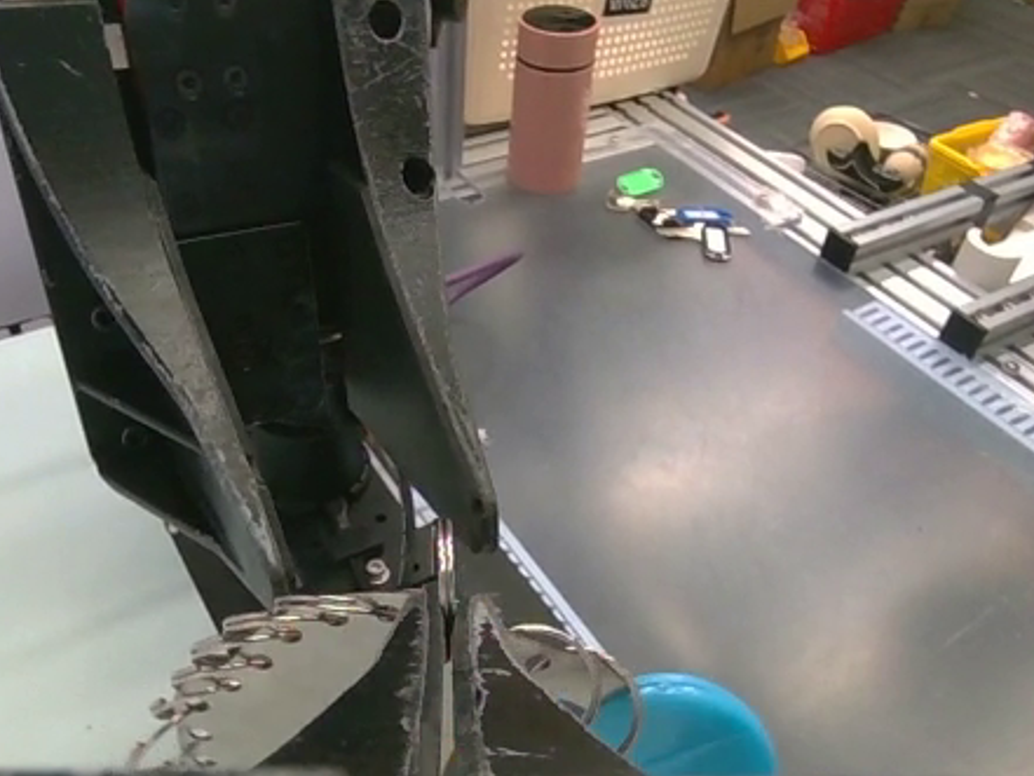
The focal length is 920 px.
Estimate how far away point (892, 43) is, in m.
2.928
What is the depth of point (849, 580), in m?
0.503
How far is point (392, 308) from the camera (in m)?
0.194
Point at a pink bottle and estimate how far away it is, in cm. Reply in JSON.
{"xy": [556, 97], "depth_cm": 72.5}
